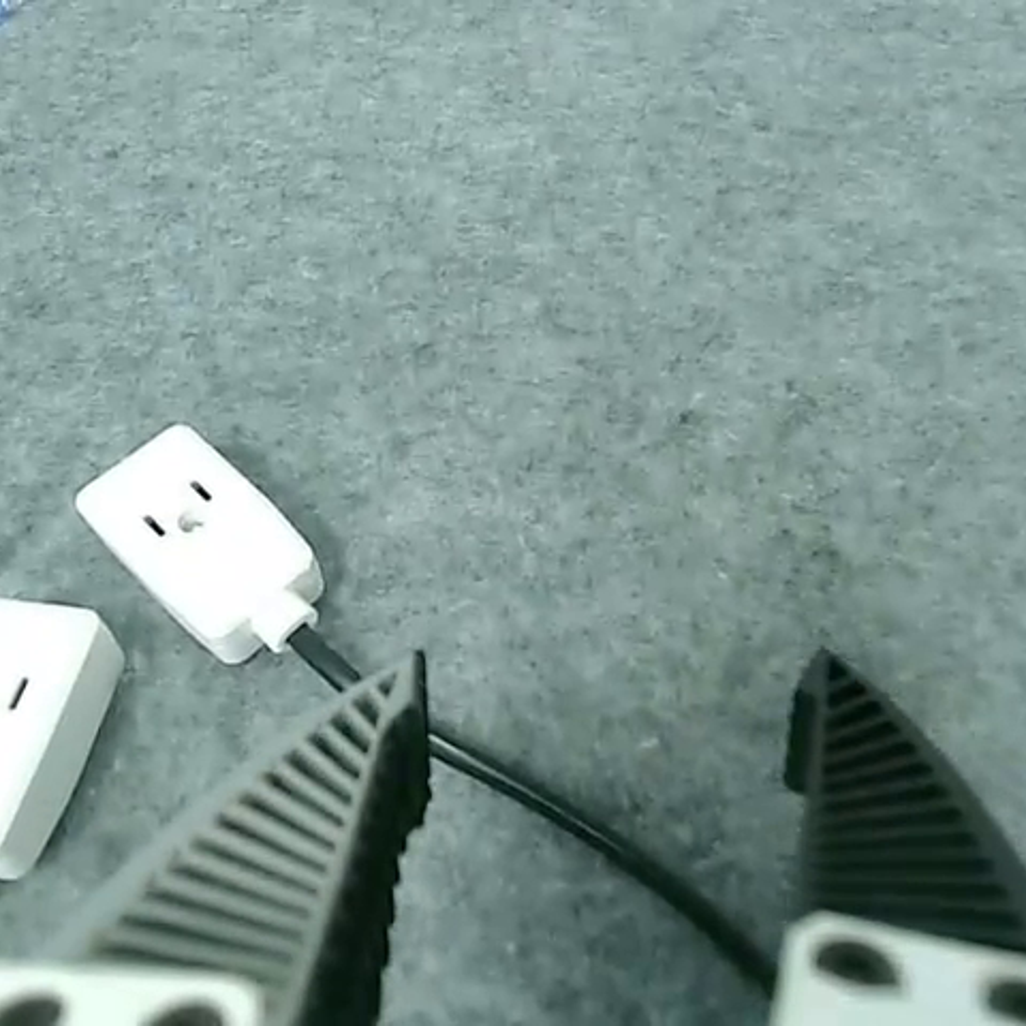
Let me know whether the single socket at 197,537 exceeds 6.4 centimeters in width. nope
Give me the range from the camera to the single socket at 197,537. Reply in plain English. Maybe 20.0 centimeters.
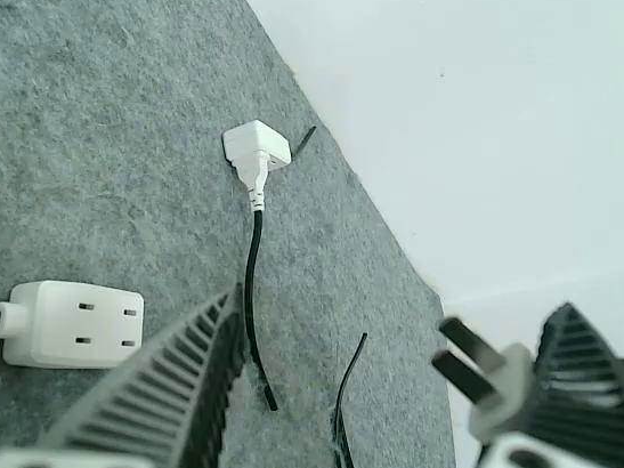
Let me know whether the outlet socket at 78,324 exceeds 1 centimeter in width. yep
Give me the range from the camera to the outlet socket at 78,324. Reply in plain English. Maybe 18.1 centimeters.
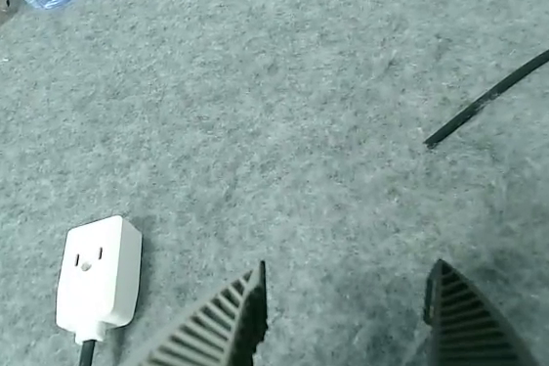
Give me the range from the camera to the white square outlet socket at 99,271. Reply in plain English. Maybe 17.5 centimeters.
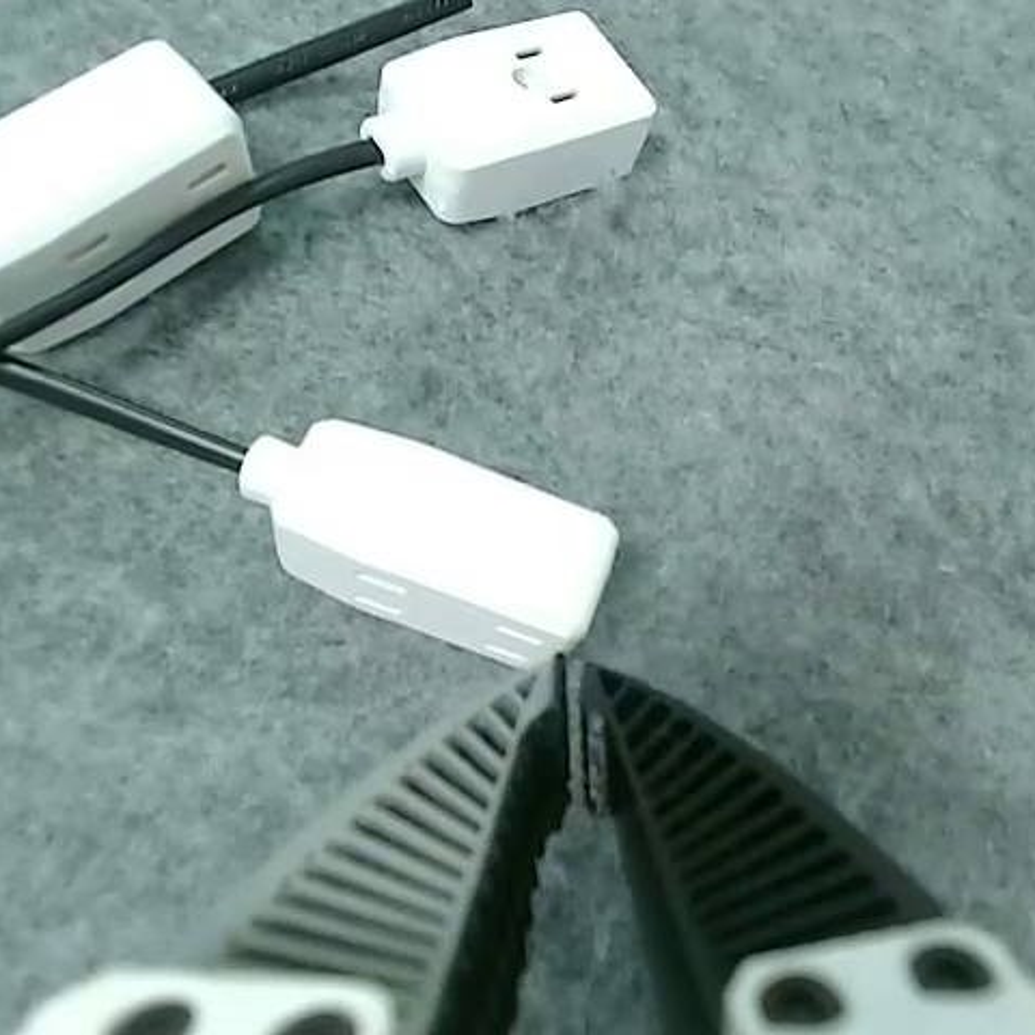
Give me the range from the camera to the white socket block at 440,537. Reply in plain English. Maybe 14.4 centimeters.
